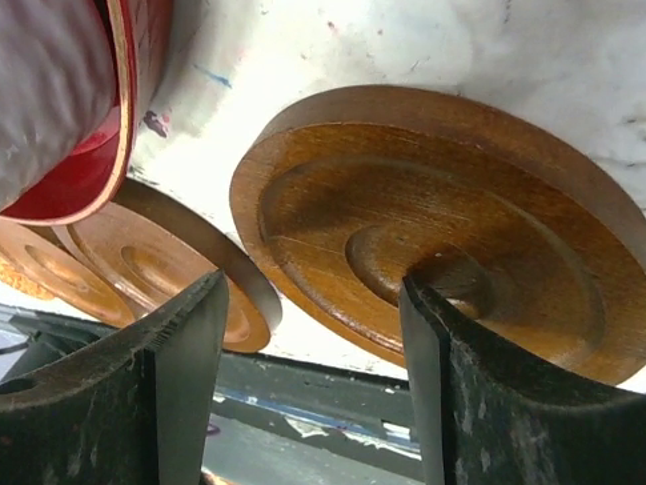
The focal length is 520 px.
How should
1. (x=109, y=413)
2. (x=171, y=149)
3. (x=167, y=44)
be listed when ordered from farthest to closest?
1. (x=171, y=149)
2. (x=167, y=44)
3. (x=109, y=413)

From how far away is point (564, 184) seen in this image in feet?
0.294

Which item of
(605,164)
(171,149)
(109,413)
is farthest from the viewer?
(171,149)

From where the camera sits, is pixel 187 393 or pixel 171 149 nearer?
pixel 187 393

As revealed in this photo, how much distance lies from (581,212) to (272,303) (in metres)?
0.140

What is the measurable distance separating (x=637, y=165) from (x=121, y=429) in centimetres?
9.5

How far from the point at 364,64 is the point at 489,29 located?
0.026 m

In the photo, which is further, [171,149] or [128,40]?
[171,149]

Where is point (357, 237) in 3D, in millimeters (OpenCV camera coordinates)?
(9, -1, 135)

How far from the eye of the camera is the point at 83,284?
30.0cm

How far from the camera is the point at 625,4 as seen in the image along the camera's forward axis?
0.234ft

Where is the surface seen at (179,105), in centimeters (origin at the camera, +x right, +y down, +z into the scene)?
(-3.8, -3.6, 13.8)

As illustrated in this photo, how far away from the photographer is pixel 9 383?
0.078 meters

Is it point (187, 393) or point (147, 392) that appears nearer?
point (147, 392)

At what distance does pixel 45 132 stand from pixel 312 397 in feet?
0.758

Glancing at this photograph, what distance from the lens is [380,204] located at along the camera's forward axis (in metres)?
0.118

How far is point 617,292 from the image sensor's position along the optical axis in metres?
0.103

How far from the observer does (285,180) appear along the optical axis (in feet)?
0.418

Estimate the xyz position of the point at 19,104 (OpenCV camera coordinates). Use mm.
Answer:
(-60, -27, 102)

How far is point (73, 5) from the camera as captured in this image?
10.3cm

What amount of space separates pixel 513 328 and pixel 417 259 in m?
0.032

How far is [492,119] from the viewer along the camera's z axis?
0.306 ft

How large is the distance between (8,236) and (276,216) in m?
0.216
